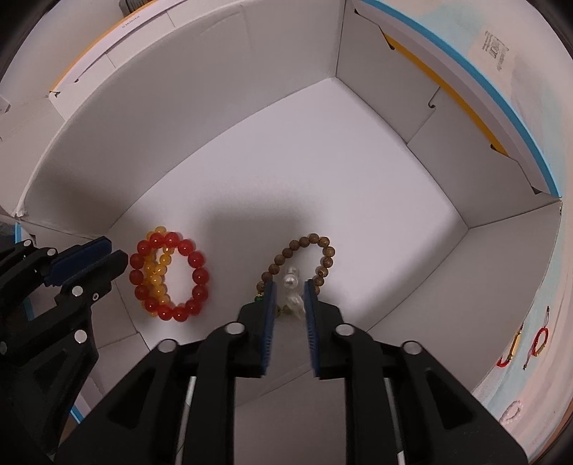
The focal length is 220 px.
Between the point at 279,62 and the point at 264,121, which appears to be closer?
the point at 279,62

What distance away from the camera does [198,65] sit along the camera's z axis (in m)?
0.11

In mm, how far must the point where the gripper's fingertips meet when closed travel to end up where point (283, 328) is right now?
51

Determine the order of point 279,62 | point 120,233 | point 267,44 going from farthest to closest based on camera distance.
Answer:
point 120,233, point 279,62, point 267,44

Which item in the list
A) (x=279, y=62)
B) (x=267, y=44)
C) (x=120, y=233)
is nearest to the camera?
(x=267, y=44)

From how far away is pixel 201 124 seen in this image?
166 mm

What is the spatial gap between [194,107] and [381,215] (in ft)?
0.59

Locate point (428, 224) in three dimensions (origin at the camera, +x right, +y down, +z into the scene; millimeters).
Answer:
(123, -8, 171)

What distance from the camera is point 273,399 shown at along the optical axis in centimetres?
13.8

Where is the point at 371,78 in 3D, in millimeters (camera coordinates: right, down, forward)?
(74, -144, 159)

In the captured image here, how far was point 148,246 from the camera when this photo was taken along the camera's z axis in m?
0.15

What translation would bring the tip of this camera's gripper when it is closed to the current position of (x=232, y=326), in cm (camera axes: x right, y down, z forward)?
(-2.4, 0.0, -5.1)

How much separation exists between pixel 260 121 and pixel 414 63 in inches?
5.88

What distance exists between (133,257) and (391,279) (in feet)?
0.71

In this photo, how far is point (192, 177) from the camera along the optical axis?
185 millimetres

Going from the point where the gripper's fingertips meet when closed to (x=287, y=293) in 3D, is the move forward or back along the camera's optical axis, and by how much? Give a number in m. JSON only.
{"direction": "forward", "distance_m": 0.031}

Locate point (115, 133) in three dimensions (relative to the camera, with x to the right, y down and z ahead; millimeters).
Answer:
(-129, -73, 110)

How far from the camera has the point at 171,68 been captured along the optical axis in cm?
10.0

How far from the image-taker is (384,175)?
7.08 inches

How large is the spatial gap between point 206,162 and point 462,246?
0.817ft

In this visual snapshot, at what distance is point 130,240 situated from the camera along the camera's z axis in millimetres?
178

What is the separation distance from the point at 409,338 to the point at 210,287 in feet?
0.50

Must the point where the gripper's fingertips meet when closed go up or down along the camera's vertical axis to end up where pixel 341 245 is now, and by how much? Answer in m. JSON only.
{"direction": "up", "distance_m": 0.026}

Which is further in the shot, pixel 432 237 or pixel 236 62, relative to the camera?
pixel 432 237

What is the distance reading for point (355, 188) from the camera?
0.586 feet

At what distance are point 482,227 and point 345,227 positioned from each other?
134mm

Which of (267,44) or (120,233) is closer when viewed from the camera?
(267,44)
